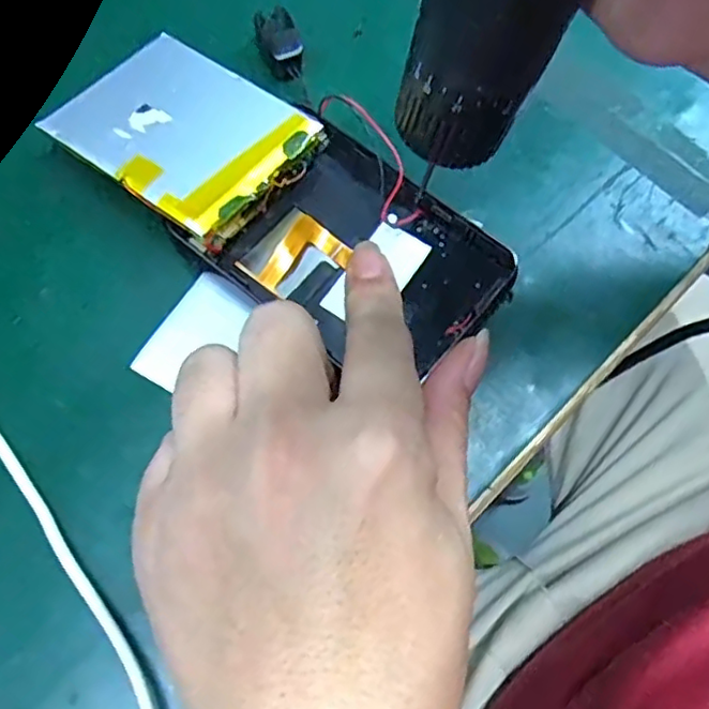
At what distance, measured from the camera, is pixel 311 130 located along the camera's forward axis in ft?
0.754

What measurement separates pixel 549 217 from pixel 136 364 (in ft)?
0.521

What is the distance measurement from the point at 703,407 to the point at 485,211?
0.759 feet

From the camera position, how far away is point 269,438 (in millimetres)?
156

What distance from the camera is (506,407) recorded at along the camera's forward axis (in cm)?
22.3

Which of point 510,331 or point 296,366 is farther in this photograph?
point 510,331

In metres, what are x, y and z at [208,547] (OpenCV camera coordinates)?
(-0.034, 0.046, 0.155)

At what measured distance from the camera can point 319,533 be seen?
0.148 m

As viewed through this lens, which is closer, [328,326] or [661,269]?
[328,326]

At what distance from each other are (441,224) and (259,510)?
12.9 centimetres

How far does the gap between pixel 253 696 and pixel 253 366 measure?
0.077 meters

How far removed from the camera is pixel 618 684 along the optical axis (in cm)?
24.6

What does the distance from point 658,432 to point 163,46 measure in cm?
33.8

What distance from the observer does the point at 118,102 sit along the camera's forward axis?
0.235 m

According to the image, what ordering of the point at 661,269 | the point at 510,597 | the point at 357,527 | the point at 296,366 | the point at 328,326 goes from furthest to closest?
the point at 510,597 > the point at 661,269 > the point at 328,326 > the point at 296,366 > the point at 357,527

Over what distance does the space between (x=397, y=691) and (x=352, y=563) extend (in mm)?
31

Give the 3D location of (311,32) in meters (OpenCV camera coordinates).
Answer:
(-0.017, -0.127, 0.260)

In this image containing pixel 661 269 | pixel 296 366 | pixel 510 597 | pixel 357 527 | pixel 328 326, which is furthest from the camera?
pixel 510 597

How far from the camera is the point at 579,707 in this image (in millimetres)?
253

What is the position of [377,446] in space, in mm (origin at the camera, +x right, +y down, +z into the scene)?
(5, 21, 153)

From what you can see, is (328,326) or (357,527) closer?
(357,527)

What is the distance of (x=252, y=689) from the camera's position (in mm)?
149

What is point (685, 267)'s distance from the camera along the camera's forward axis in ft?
0.797
